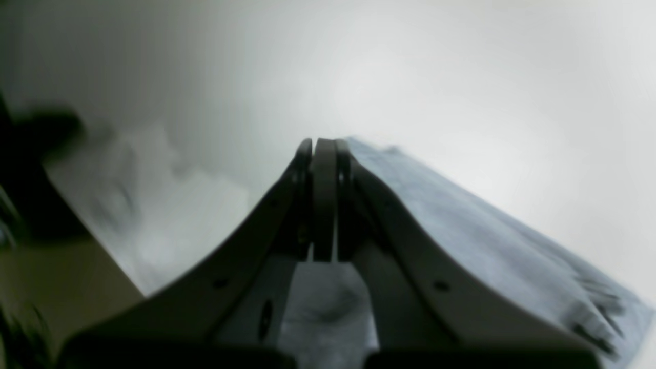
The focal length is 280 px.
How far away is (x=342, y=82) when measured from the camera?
0.236 m

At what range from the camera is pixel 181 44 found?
0.274 m

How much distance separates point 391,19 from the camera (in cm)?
22.5

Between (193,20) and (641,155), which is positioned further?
(193,20)

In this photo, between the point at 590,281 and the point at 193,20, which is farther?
the point at 193,20

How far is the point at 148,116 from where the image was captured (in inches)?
11.24

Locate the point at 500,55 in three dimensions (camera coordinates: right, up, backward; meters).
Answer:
(0.126, 0.096, -0.206)

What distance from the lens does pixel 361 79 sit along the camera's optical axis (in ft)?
0.760

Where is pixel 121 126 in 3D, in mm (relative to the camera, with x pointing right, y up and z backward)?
(-220, 61, -295)

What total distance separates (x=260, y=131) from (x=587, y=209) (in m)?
0.258

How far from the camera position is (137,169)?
0.291m

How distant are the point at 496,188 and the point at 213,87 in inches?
10.20

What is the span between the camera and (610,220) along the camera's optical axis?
190mm

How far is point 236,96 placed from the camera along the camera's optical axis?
0.855ft

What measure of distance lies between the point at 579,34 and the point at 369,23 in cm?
14.9

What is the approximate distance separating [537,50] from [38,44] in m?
0.508

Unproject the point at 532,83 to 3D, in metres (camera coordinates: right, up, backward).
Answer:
(0.146, 0.073, -0.201)

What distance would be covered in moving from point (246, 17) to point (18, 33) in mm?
310

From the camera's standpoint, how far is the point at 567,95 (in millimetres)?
196

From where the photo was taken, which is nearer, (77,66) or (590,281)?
(590,281)

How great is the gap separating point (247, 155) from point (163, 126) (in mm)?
99
